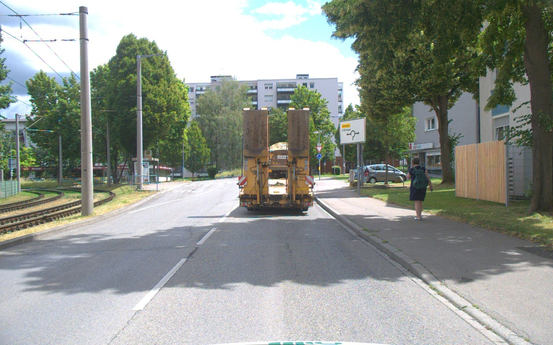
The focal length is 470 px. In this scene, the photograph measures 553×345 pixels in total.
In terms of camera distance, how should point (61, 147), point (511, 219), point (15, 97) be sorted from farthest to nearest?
point (61, 147)
point (15, 97)
point (511, 219)

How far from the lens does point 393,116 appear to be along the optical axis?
109 feet

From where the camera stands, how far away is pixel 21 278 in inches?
260

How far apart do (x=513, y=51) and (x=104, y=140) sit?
173ft

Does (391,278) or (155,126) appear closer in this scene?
(391,278)

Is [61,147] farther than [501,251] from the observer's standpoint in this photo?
Yes

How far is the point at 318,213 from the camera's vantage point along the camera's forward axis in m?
16.0

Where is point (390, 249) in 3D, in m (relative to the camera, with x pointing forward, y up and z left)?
(8.69, -1.42, -2.05)

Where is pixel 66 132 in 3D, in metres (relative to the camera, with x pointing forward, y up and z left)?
(63.36, 4.77, 29.27)

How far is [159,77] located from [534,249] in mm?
42611

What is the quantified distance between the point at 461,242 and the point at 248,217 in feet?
25.3

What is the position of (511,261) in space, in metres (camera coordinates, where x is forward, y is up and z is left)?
(7.22, -1.36, -3.59)

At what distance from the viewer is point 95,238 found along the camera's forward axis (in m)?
10.5

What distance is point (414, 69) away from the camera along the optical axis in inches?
996

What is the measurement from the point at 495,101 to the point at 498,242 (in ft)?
20.4

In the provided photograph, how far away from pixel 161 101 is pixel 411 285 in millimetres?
41088

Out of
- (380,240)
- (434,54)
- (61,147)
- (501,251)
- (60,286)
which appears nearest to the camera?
(60,286)

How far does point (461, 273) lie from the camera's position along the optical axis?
670 cm

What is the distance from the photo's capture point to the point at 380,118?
3030 cm

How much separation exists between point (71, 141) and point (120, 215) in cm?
5362

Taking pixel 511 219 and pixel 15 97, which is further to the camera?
pixel 15 97

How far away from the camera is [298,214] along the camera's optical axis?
53.1 ft

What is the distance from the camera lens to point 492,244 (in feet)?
28.4
